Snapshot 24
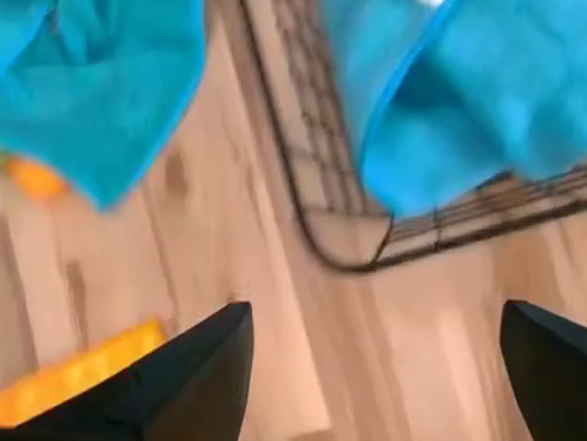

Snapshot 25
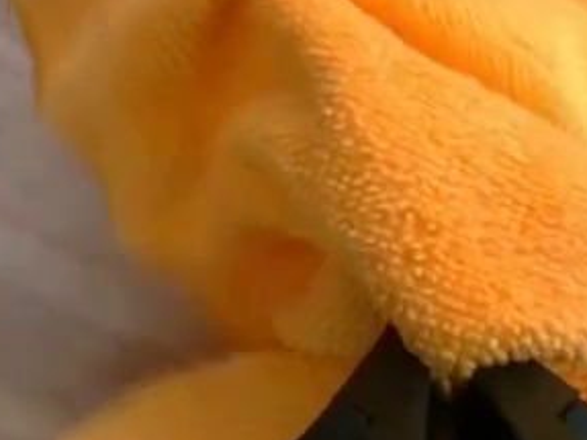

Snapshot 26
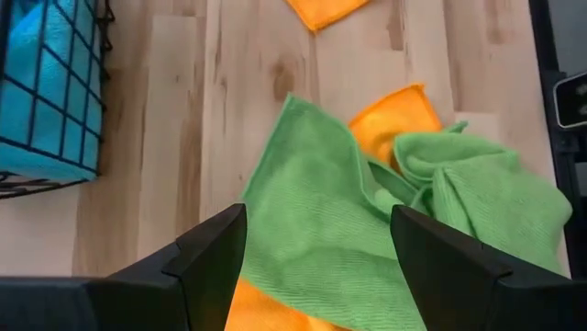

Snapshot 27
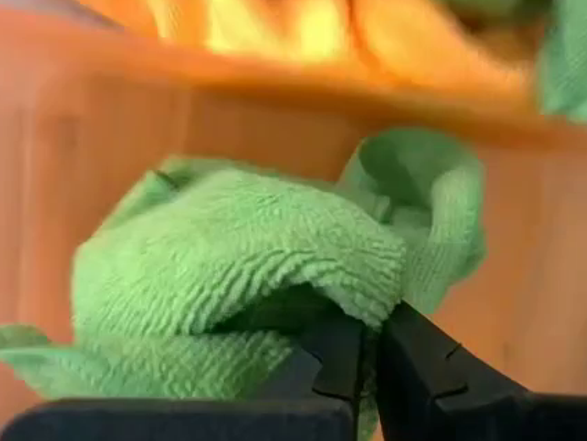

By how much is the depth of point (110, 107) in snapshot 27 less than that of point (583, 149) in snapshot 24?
59 millimeters

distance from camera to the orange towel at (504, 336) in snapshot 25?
82 millimeters

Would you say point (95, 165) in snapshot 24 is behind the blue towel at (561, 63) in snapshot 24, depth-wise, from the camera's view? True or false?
true

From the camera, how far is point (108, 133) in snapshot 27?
205 millimeters

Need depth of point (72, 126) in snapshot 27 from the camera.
204 millimeters

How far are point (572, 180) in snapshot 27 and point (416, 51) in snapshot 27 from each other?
127 millimeters

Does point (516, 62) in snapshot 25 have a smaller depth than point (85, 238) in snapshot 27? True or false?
true

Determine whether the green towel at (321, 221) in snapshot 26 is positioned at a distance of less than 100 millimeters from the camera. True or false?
false

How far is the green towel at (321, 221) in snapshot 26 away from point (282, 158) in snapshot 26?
57 millimeters

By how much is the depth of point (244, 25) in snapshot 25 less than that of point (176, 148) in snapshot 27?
89 millimeters

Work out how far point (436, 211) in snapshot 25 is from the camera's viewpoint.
90 millimeters

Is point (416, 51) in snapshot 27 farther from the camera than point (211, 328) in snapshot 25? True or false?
false

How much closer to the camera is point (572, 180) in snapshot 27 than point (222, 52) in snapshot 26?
35 millimeters

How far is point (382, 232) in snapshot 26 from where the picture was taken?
210 millimeters

